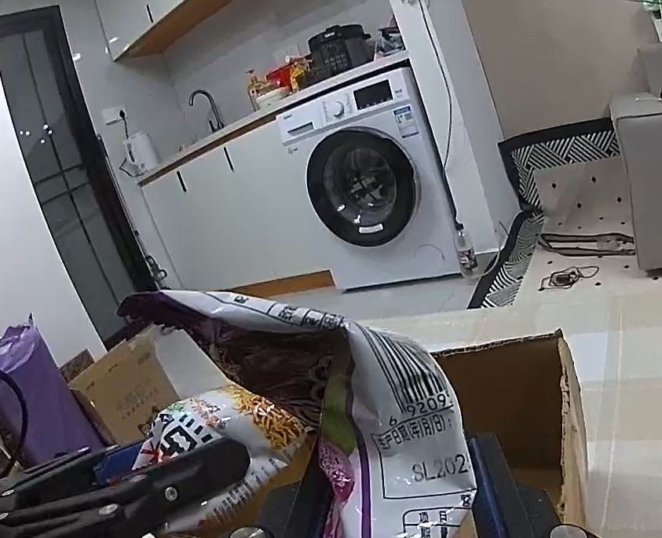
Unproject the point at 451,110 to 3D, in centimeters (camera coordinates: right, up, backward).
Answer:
(53.8, 75.1, -212.3)

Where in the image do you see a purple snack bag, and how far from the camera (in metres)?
[383,414], 0.094 metres

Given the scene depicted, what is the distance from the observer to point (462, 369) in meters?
0.31

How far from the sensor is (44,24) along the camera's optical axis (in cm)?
288.9

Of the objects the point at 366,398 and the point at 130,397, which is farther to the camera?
the point at 130,397

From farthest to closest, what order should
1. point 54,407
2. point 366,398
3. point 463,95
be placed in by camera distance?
1. point 463,95
2. point 54,407
3. point 366,398

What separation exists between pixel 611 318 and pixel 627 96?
6.451 feet

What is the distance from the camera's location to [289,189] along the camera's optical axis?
2890 millimetres

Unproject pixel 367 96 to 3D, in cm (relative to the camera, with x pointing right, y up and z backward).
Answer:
(16.2, 86.5, -231.4)

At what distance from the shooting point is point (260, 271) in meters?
3.34

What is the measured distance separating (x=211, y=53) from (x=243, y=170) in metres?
1.26

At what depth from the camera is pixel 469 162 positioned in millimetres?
2192

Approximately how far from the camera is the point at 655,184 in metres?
1.40

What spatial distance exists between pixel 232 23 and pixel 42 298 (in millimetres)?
2435

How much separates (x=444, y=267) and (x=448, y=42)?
3.862ft

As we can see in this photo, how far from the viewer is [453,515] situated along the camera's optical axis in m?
0.09

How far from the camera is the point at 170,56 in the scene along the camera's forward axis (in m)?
3.71

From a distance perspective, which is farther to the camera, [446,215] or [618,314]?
[446,215]
